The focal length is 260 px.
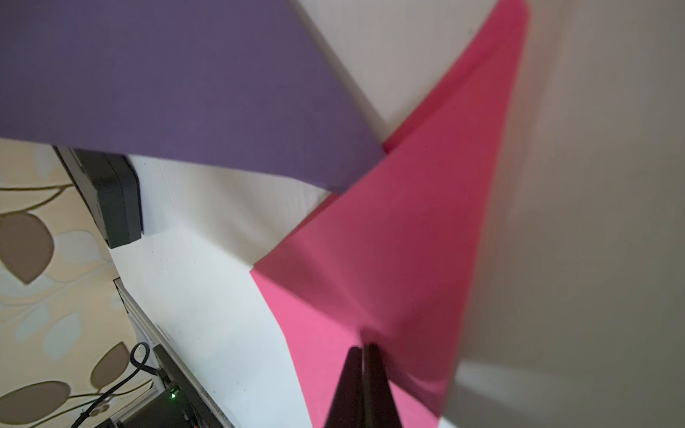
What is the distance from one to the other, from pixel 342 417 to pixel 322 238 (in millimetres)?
46

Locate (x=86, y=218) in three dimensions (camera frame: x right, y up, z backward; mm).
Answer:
(-467, -7, -514)

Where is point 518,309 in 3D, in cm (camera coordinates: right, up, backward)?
(3.8, -1.9, -5.5)

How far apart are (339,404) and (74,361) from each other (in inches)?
29.57

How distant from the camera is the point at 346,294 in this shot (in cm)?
9.0

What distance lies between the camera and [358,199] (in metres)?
0.07

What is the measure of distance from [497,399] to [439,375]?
1.5cm

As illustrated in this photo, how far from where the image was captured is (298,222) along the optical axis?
9.5 centimetres

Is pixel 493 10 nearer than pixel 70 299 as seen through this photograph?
Yes

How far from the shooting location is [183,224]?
184 mm

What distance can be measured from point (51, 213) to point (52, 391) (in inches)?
12.92

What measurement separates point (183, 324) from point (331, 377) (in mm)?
239

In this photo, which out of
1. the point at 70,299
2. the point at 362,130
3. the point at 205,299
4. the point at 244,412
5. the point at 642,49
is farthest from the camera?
the point at 70,299

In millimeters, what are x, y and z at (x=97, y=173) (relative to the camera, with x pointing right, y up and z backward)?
(-172, 27, -198)

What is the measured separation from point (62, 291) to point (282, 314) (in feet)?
2.06

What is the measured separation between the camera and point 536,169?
0.146 feet

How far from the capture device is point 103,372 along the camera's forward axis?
0.60 m

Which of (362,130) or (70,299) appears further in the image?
(70,299)

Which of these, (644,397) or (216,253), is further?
(216,253)

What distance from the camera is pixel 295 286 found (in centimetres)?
10.9

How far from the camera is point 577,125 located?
39 millimetres

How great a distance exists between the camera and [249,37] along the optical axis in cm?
6.4

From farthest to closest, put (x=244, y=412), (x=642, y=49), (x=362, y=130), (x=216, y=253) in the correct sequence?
(x=244, y=412)
(x=216, y=253)
(x=362, y=130)
(x=642, y=49)
